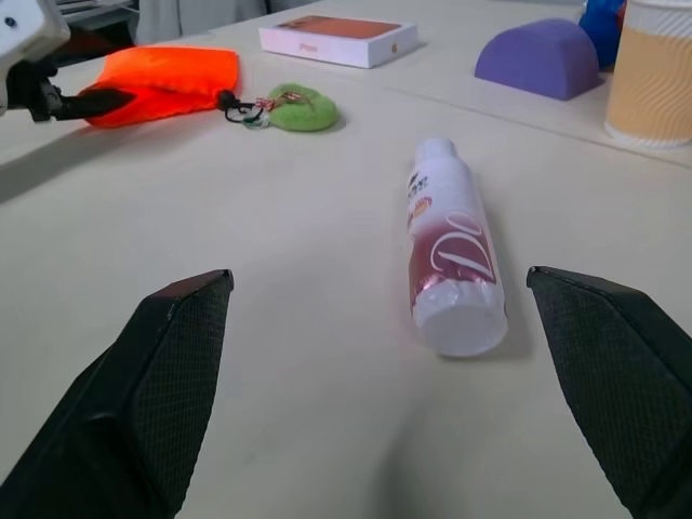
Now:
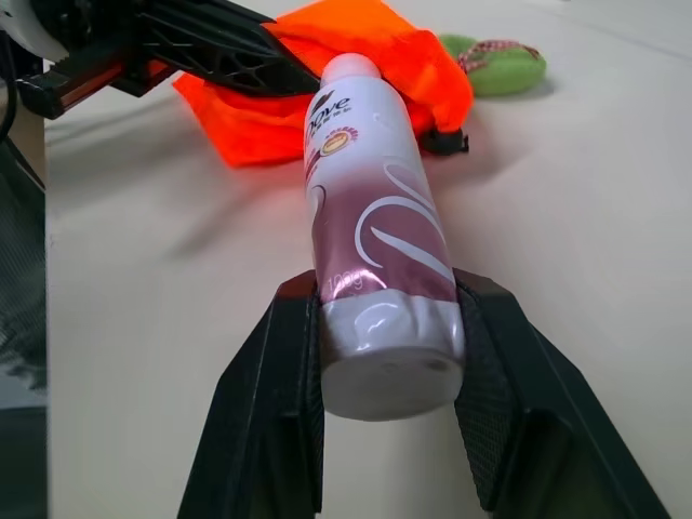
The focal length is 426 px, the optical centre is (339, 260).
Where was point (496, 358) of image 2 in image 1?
on the gripper
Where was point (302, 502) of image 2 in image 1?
on the gripper
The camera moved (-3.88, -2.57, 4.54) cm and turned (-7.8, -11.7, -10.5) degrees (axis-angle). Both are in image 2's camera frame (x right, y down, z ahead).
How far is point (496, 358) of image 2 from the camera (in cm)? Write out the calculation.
In image 1: it moves with the camera, so can't triangulate
Depth by eye ≈ 6.4 cm
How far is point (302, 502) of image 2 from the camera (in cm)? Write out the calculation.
In image 1: it moves with the camera, so can't triangulate
Depth by eye ≈ 6.6 cm
